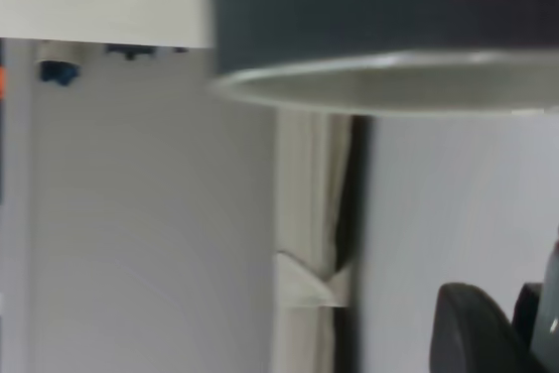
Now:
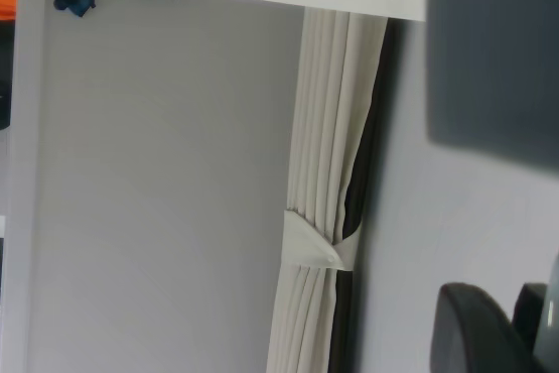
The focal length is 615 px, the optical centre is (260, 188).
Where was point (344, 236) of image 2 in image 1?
[335, 271]
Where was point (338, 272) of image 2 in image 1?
[333, 310]
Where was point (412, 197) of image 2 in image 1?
[394, 228]
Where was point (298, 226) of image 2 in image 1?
[290, 267]
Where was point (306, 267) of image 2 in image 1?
[301, 308]
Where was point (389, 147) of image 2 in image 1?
[369, 184]
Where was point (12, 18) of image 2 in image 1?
[0, 97]
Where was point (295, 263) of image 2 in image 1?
[290, 305]
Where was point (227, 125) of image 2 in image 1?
[213, 178]
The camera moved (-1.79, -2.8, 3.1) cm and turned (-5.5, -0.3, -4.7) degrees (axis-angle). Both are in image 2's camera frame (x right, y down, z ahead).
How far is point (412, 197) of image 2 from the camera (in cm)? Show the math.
Same point in image 1: (394, 228)
Lens distortion: small
With the camera's turn undone = (394, 228) rotated by (5.5, 0.3, 4.7) degrees = (396, 180)
Disparity in y = 180 - 197 = -17 px
Pixels from centre = 180 - 188 = -8 px
Depth = (focal length · move down - pixels from centre · move ahead) / disparity = (615 · (-2.8) - (-8) · 3.1) / (-17) = (-1722 - (-24.8)) / (-17) = -1697.2 / (-17) = 99.8 cm
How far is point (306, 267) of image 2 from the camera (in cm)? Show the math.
Same point in image 1: (301, 308)
Lens distortion: small
With the camera's turn undone = (301, 308) rotated by (5.5, 0.3, 4.7) degrees = (296, 251)
Disparity in y = 251 - 267 = -16 px
Pixels from centre = 251 - 188 = 63 px
Depth = (focal length · move down - pixels from centre · move ahead) / disparity = (615 · (-2.8) - 63 · 3.1) / (-16) = (-1722 - 195.3) / (-16) = -1917.3 / (-16) = 119.8 cm
